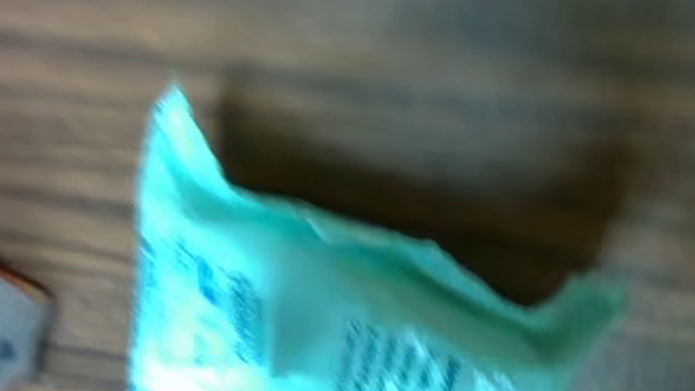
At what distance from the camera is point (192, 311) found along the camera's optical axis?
0.362 ft

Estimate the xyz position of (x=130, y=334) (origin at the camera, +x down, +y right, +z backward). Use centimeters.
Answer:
(3.0, -4.5, -15.3)

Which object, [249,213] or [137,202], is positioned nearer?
[249,213]

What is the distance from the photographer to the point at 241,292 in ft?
0.343

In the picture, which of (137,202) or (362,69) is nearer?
(362,69)

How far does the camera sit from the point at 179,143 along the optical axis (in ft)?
0.361

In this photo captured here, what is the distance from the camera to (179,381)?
116mm

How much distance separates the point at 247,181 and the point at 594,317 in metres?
0.069

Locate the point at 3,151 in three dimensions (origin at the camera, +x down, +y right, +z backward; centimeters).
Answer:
(-0.8, -6.7, -15.0)

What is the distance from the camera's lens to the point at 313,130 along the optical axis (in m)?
0.127

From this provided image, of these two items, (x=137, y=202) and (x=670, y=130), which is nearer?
(x=670, y=130)

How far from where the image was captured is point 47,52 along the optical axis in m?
0.140

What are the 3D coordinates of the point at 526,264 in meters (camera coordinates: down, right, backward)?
(0.012, 0.032, -0.120)

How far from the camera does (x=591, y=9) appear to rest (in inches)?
4.18

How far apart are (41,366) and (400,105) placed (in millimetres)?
102

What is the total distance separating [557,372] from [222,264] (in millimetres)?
51

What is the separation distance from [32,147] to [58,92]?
1.4 cm

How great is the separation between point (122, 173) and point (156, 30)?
0.095 feet

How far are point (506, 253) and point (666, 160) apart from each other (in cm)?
3.2

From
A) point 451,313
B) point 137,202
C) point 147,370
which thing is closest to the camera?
point 451,313

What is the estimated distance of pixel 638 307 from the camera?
11.6 cm

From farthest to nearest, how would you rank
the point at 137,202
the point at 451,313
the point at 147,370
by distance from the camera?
1. the point at 137,202
2. the point at 147,370
3. the point at 451,313

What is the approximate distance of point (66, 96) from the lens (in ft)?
0.465
